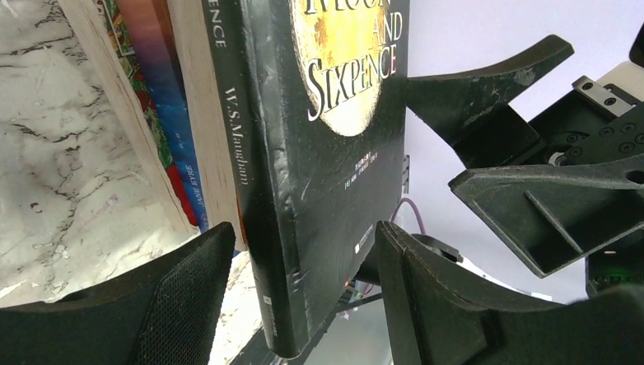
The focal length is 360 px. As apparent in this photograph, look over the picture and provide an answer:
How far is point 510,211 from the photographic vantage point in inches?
6.89

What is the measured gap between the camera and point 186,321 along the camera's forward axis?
9.5 centimetres

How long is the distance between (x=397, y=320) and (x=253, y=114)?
0.079m

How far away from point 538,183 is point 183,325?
16.1 cm

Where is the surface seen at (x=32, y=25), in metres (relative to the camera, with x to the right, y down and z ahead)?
(-0.128, -0.070, 0.156)

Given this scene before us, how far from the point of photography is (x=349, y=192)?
17.4cm

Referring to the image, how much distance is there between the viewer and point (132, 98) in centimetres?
18.2

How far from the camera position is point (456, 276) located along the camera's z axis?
0.088 metres

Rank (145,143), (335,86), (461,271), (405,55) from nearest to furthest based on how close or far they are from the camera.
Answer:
1. (461,271)
2. (335,86)
3. (145,143)
4. (405,55)

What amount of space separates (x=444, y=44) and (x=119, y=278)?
66.1cm

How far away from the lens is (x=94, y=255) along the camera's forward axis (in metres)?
0.196

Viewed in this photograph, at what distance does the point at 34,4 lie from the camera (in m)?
0.156

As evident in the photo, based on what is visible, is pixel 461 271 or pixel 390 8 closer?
pixel 461 271

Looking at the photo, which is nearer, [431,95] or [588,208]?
[588,208]

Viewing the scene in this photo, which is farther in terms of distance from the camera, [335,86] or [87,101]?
[87,101]

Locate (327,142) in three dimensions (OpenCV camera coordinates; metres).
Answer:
(0.002, -0.016, 0.143)

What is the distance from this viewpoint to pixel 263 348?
0.367 m

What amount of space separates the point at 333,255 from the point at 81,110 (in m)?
0.146

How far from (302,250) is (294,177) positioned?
0.104ft

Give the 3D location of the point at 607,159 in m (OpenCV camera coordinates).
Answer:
(0.158, -0.013, 0.195)

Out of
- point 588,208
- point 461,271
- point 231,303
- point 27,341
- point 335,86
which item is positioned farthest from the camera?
point 231,303

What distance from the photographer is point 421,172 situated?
75.5 cm

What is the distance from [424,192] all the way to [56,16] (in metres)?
0.704
